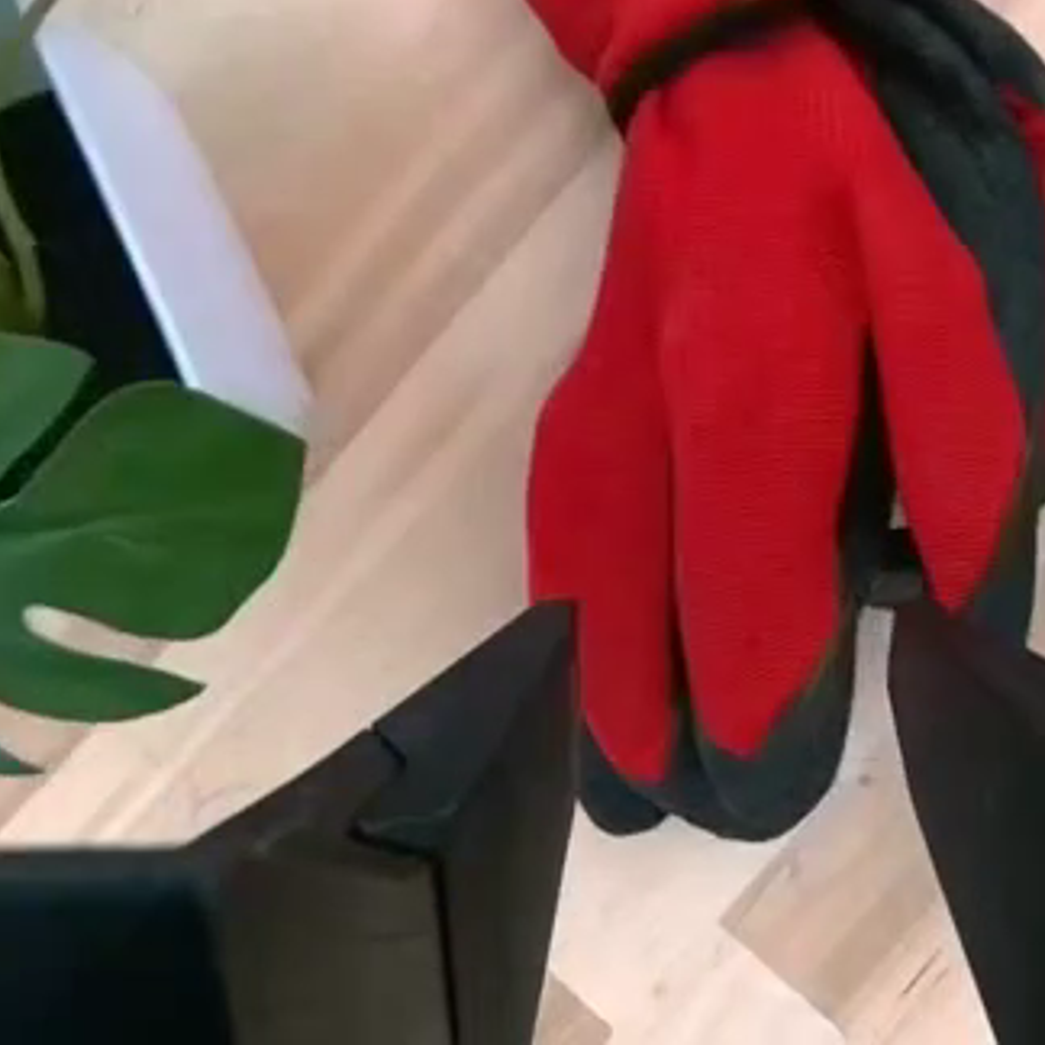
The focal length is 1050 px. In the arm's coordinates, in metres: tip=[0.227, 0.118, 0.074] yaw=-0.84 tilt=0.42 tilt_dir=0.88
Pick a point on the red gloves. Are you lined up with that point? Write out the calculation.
Red gloves: at (807, 337)
Going straight down, the gripper lands at: (739, 634)
Error right in the image ≈ 0.009 m
Error up in the image ≈ 0.039 m
Image right, in the arm's axes = (cos(yaw), sin(yaw)) = (cos(-0.84), sin(-0.84)) = (0.667, -0.745)
Image up, in the arm's axes = (-sin(yaw), cos(yaw)) = (0.745, 0.667)
Move = error right · image right + error up · image up = 0.009 · (0.667, -0.745) + 0.039 · (0.745, 0.667) = (0.035, 0.019) m
New position = tip + move = (0.227, 0.118) + (0.035, 0.019) = (0.262, 0.137) m
Distance to move = √(0.035² + 0.019²) = 0.040 m
Lined up (within 0.02 m)? 0.040 ≥ 0.02, so no
